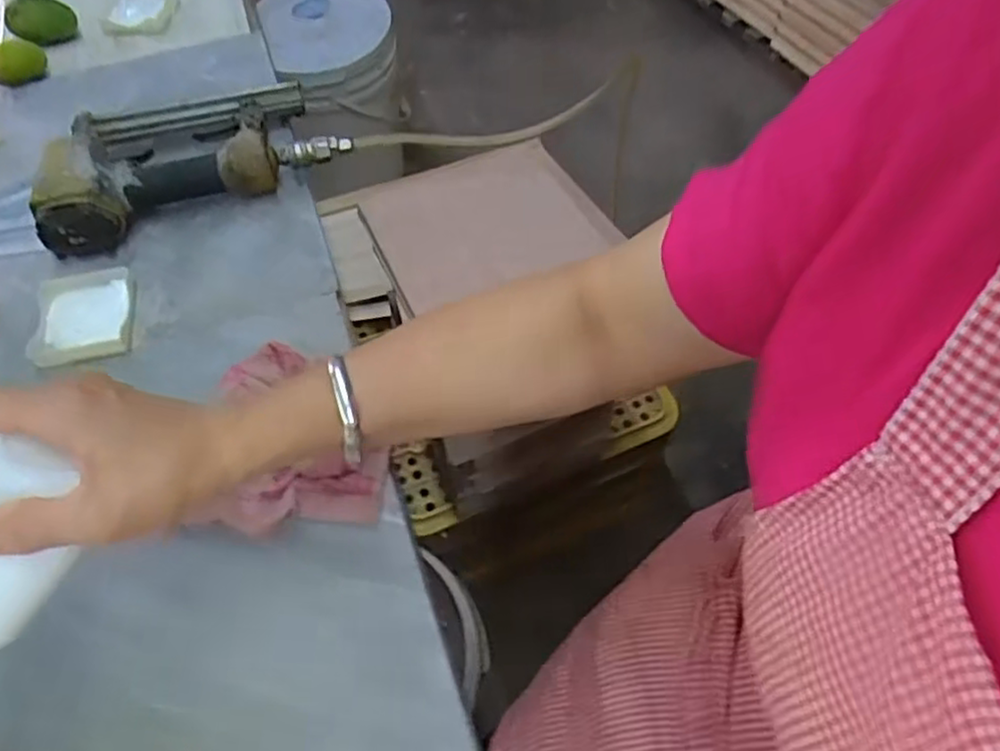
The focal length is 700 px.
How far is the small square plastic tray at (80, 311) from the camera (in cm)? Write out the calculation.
Endpoints: (27, 345), (130, 345)
Physical size ≈ 8.3 cm
Size in the image = 130 − 27 = 103 px
Depth = focal length × physical size ÷ size in the image = 700 × 8.3 ÷ 103 = 56.4 cm
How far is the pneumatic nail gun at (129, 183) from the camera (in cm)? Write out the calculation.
Endpoints: (46, 248), (346, 139)
Physical size ≈ 29.3 cm
Size in the image = √((346 − 46)² + (248 − 139)²) = 319 px
Depth = focal length × physical size ÷ size in the image = 700 × 29.3 ÷ 319 = 64.3 cm
